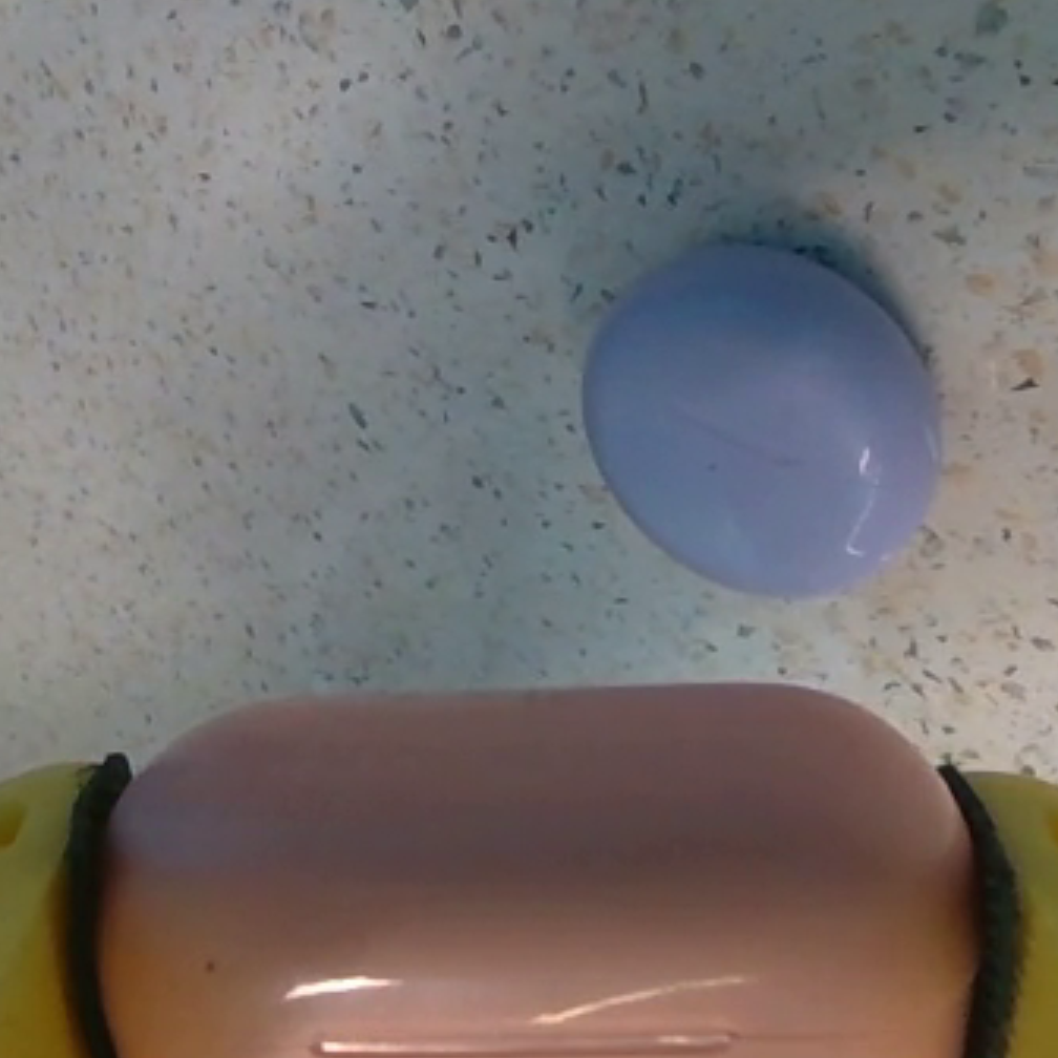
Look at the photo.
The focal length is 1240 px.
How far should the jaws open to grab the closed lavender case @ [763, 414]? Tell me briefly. Something like 1.9 inches.
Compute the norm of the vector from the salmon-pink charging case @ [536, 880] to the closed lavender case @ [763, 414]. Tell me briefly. Approximately 3.5 inches.
